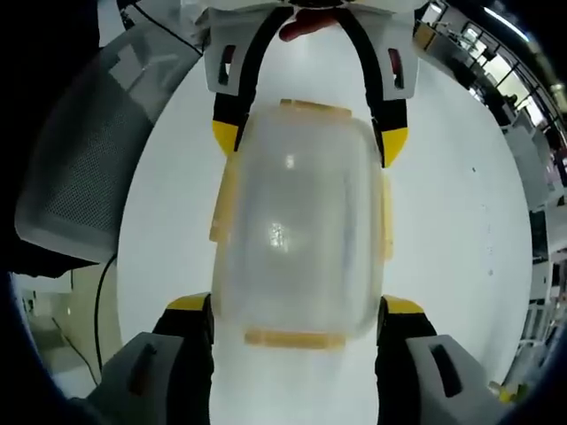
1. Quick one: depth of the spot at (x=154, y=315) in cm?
The depth is 15.0 centimetres.
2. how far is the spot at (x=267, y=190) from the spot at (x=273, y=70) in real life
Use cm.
I'd say 25.0 centimetres.
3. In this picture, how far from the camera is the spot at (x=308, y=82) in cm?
Approximately 24.5 centimetres.
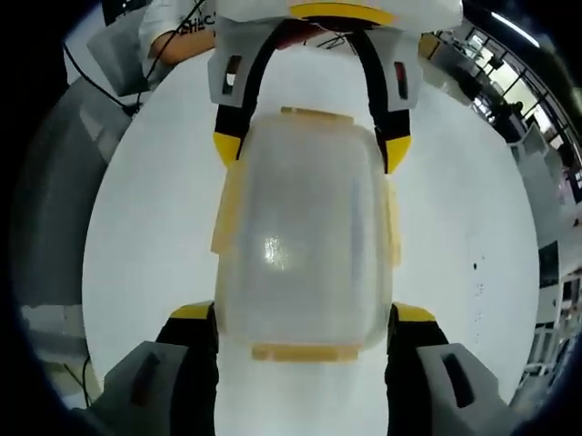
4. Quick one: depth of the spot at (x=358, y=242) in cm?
The depth is 14.7 centimetres.
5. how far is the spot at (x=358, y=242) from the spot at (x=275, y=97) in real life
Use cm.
I'd say 23.9 centimetres.
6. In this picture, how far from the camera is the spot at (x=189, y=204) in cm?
Approximately 18.4 centimetres.
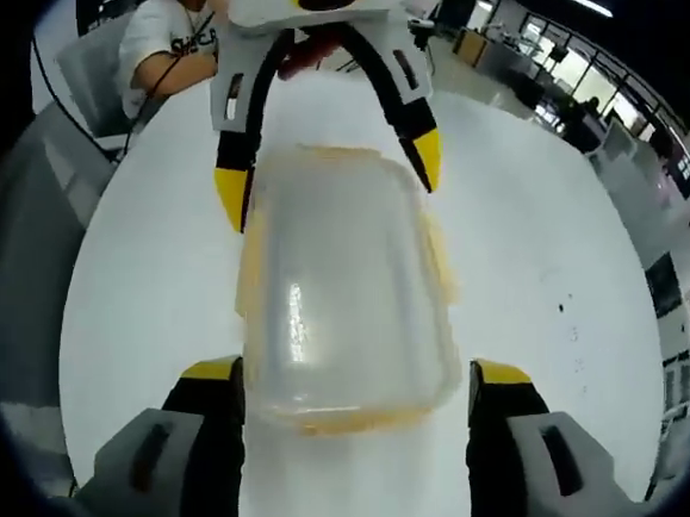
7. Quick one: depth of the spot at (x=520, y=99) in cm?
The depth is 288.1 centimetres.
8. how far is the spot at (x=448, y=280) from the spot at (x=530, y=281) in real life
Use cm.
I'd say 12.2 centimetres.
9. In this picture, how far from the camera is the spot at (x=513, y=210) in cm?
Approximately 29.1 centimetres.
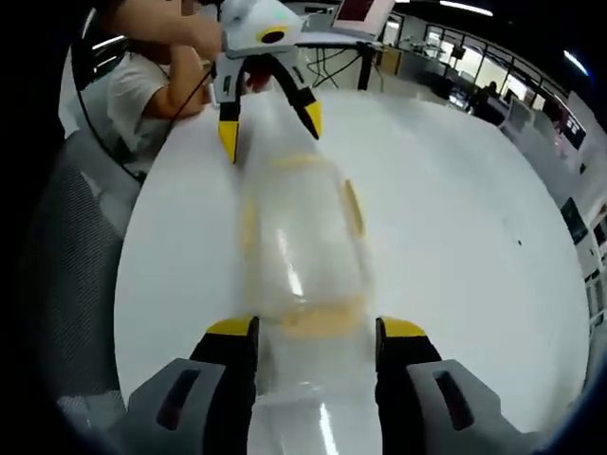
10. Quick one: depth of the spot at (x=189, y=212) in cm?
The depth is 20.7 centimetres.
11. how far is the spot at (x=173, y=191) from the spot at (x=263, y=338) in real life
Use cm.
I'd say 22.0 centimetres.
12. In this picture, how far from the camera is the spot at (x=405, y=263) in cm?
Approximately 18.4 centimetres.
